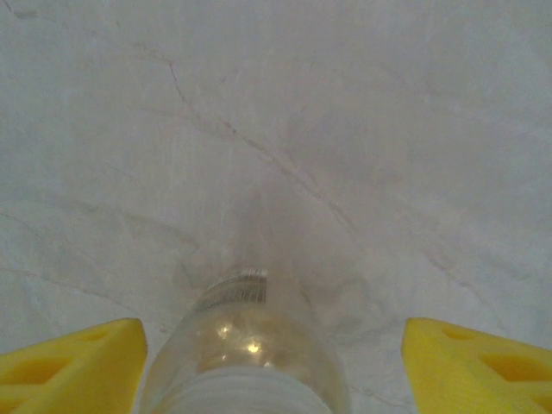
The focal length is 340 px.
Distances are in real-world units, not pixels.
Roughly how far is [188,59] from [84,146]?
0.188 feet

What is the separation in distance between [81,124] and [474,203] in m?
0.170

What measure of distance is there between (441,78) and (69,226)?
0.557 ft

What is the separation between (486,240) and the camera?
144mm

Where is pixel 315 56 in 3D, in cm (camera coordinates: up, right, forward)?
(6.4, 1.9, 14.3)

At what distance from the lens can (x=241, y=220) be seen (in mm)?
143

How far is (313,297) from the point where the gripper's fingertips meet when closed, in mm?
53

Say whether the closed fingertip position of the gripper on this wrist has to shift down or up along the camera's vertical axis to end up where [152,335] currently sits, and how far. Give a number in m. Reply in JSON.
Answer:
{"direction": "down", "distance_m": 0.018}

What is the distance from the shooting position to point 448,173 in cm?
14.4

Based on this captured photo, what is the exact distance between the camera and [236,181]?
0.468 feet

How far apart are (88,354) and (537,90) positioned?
18.8 centimetres

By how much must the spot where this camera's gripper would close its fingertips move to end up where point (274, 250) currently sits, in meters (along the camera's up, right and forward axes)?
(0.017, 0.001, 0.050)

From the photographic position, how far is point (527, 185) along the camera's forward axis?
0.144m

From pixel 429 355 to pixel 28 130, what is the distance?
167 millimetres

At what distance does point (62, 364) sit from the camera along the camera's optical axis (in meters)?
0.069

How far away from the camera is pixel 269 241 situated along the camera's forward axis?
0.143m

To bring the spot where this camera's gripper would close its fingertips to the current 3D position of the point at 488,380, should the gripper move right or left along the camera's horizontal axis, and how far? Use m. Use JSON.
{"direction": "right", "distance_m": 0.038}

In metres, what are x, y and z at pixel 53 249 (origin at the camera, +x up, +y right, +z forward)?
(-0.018, -0.091, 0.141)

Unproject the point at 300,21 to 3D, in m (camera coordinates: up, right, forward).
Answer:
(0.079, 0.012, 0.143)

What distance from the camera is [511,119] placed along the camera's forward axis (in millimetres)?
144

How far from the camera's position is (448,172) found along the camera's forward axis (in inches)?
5.66

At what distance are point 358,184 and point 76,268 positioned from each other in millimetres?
124
